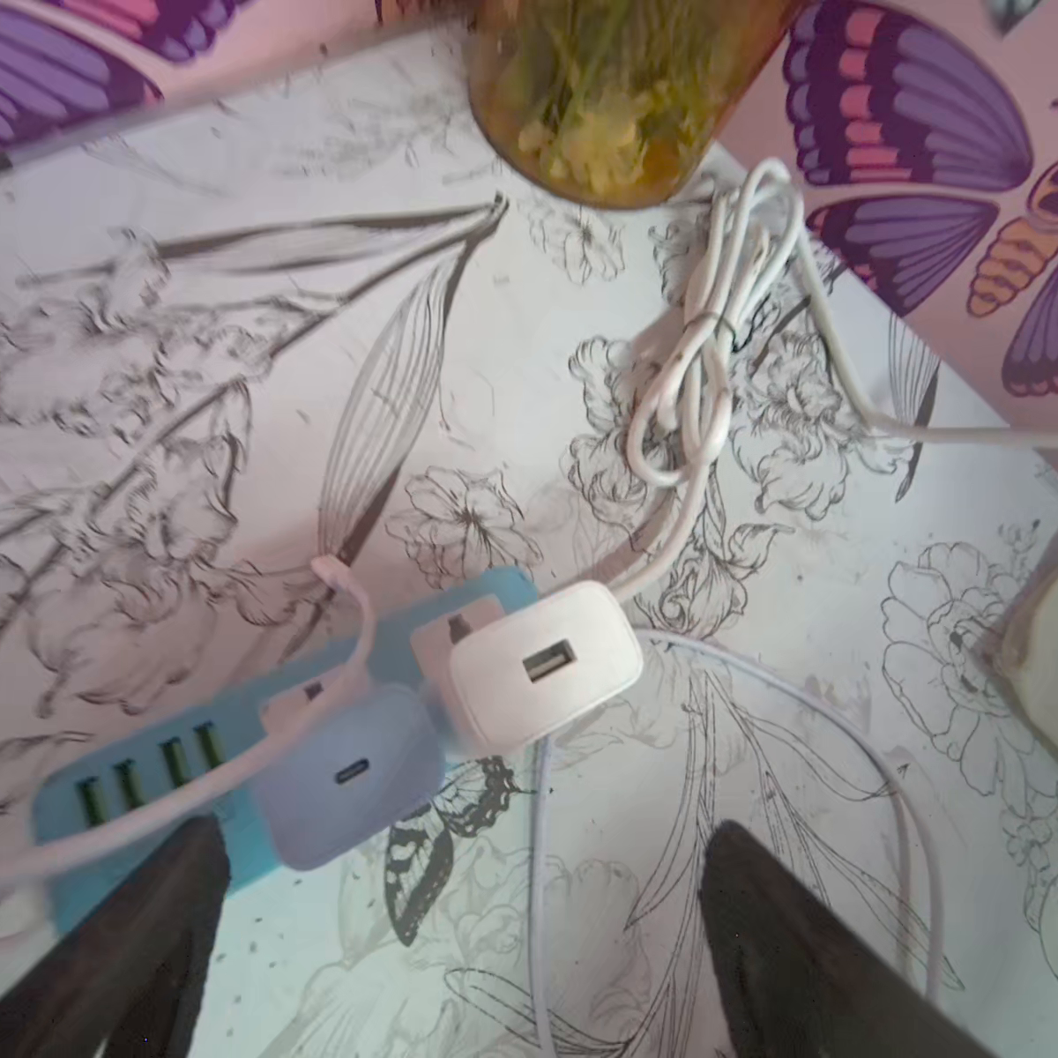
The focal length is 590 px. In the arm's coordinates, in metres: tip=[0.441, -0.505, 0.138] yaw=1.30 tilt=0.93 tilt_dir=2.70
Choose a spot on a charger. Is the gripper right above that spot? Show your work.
Charger: at (538, 666)
Where the gripper would land: (391, 837)
Gap right in the picture: about 0.023 m
Gap up in the picture: about 0.036 m
Picture right, in the arm's axes = (cos(yaw), sin(yaw)) = (cos(1.30), sin(1.30)) = (0.267, 0.964)
Picture up, in the arm's axes = (-sin(yaw), cos(yaw)) = (-0.964, 0.267)
Move = gap right * picture right + gap up * picture up = 0.023 * (0.267, 0.964) + 0.036 * (-0.964, 0.267) = (-0.029, 0.032) m
Target = tip + move = (0.441, -0.505) + (-0.029, 0.032) = (0.412, -0.473) m
Distance to move = sqrt((-0.029)^2 + 0.032^2) = 0.043 m
Lined up (within 0.02 m)? 0.043 >= 0.02, so no
